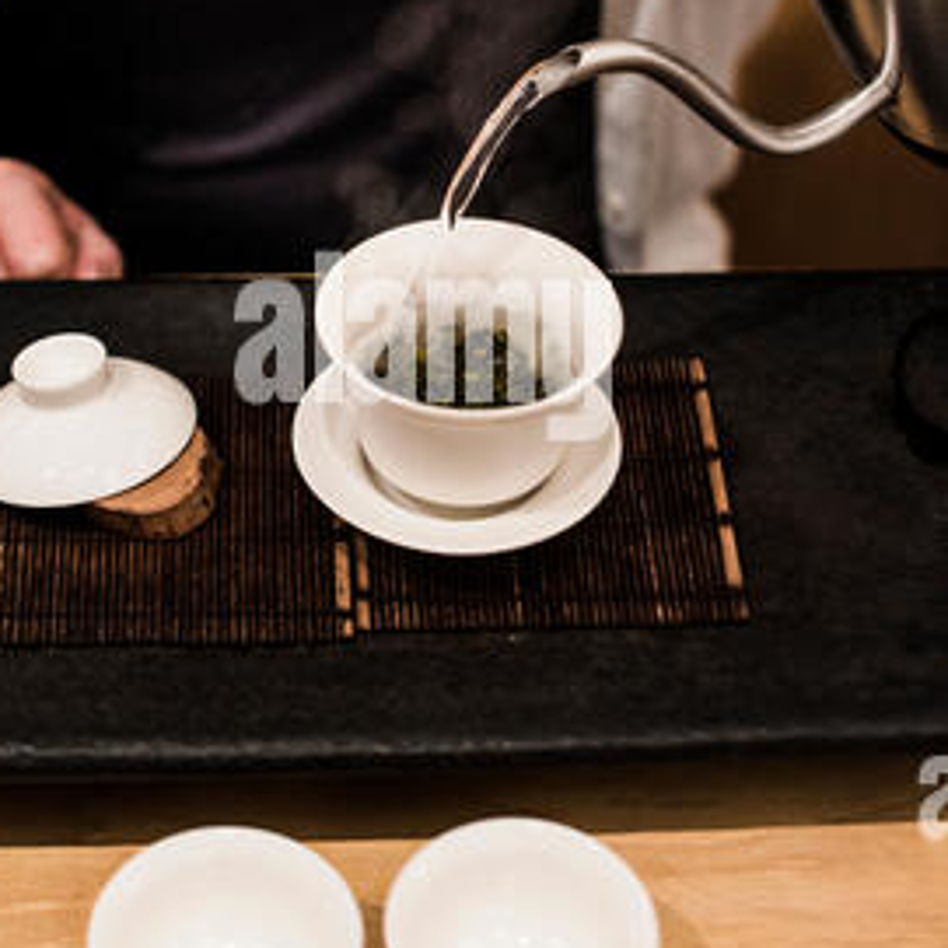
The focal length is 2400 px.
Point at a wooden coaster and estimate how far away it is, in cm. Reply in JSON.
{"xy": [166, 498], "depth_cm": 81.0}
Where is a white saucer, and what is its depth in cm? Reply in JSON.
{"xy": [432, 522], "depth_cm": 79.4}
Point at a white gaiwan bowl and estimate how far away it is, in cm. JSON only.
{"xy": [474, 432], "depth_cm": 76.6}
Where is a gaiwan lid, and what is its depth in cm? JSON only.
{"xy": [75, 425], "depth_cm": 79.1}
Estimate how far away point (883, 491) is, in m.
0.843
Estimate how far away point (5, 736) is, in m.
0.761
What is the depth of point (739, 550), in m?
0.820
